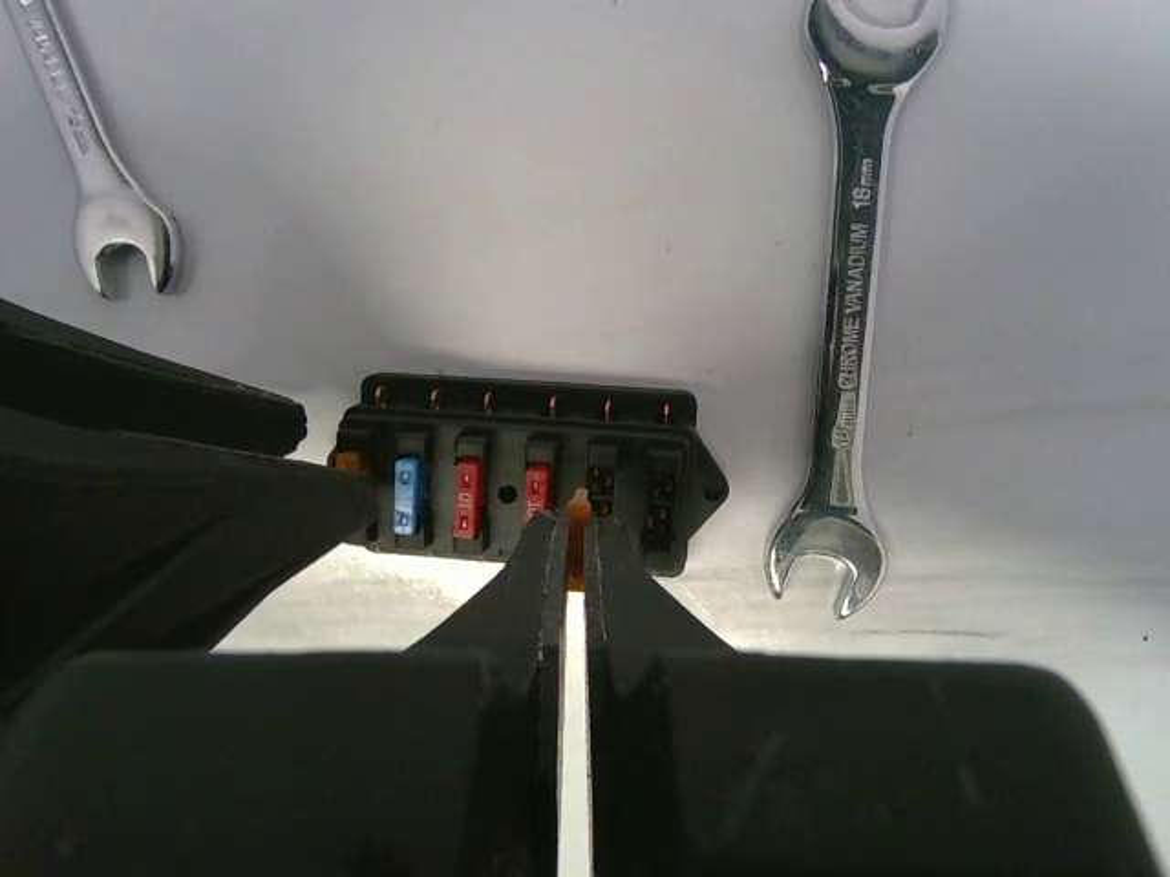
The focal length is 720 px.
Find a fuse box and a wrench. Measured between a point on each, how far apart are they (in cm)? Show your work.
Fuse box: pixel (465, 457), depth ≈ 17.7 cm
Wrench: pixel (871, 63), depth ≈ 17.7 cm
Gap across the image ≈ 14.1 cm
Depth gap = 17.7 - 17.7 = 0.0 cm
Distance = √(gap across the image² + depth gap²) = √(14.1² + 0.0²) = 14.1 cm
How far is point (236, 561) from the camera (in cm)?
13.9
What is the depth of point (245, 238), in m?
0.206
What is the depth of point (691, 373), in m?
0.200
